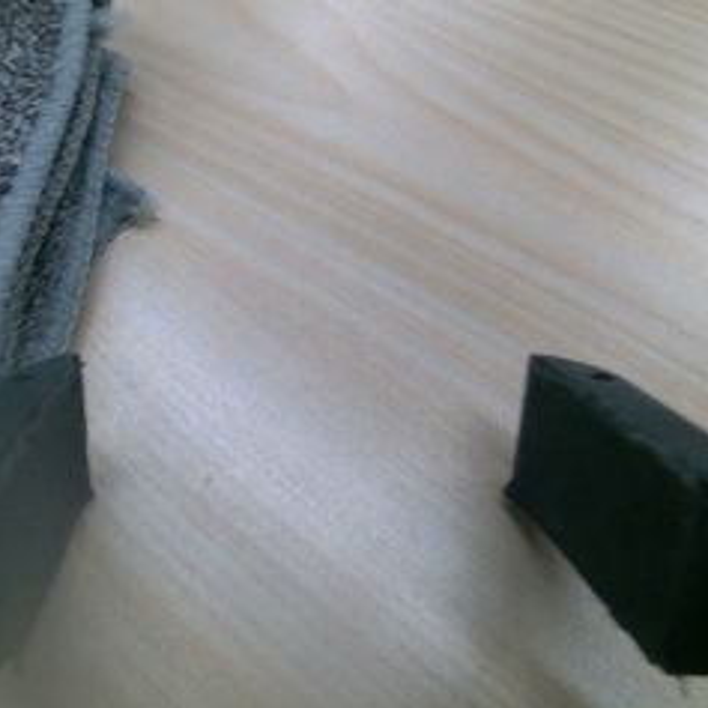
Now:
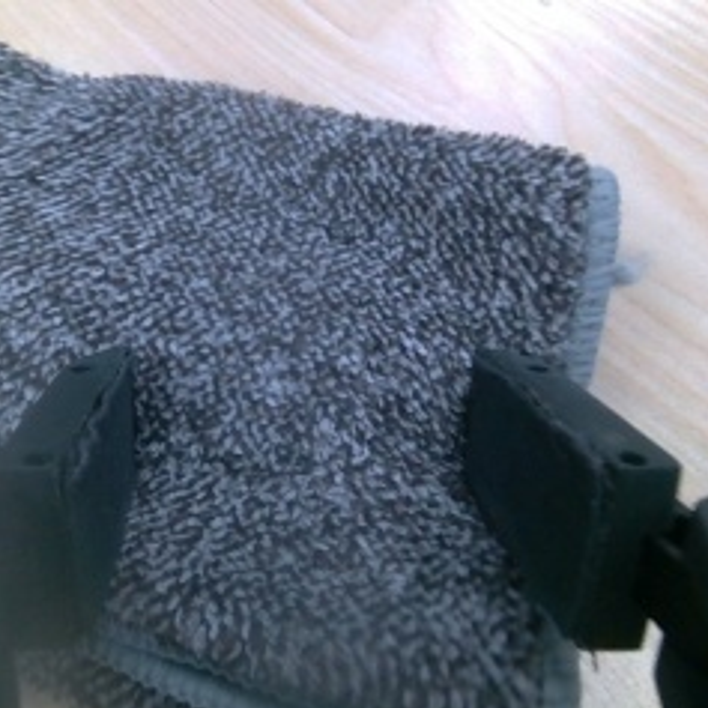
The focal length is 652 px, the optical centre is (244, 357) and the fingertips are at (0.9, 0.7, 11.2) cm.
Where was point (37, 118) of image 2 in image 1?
out of view
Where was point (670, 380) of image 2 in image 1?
[203, 135]
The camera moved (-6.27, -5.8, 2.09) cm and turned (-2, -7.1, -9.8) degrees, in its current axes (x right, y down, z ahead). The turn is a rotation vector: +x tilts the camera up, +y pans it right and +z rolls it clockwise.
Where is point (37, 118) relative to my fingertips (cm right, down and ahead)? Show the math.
Same point in image 1: out of view, so can't triangulate
Depth by eye ≈ 12.6 cm
Right of the camera = (x − centre x) × depth ÷ focal length = (37 − 244) × 12.6 ÷ 652 = -4.0 cm
Down from the camera = (y − centre y) × depth ÷ focal length = (118 − 357) × 12.6 ÷ 652 = -4.6 cm
Offset = (right, down, depth) − fingertips = (-4.0, -4.6, 12.6) − (0.9, 0.7, 11.2) = (-4.9, -5.3, 1.4) cm
If I closed now, would that point be between the fingertips? no
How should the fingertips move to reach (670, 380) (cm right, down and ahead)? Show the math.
Same point in image 1: (203, 135)
Lens distortion: small
Corrected for the turn = (203, 135) rotated by (2, 7.1, 9.8) degrees = (325, 112)
Disparity in x = 325 − 670 = -345 px
Pixels from centre = 325 − 244 = 81 px
Depth = (focal length × move right − pixels from centre × move ahead) ÷ disparity = (652 × (-6.27) − 81 × 2.09) ÷ (-345) = (-4088.04 − 169.29) ÷ (-345) = -4257.33 ÷ (-345) = 12.3 cm
Right of the camera = (x − centre x) × depth ÷ focal length = (670 − 244) × 12.3 ÷ 652 = 8.0 cm
Down from the camera = (y − centre y) × depth ÷ focal length = (380 − 357) × 12.3 ÷ 652 = 0.4 cm
Offset = (right, down, depth) − fingertips = (8.0, 0.4, 12.3) − (0.9, 0.7, 11.2) = (7.1, -0.3, 1.1) cm
If I closed now, would that point be between the fingertips? no
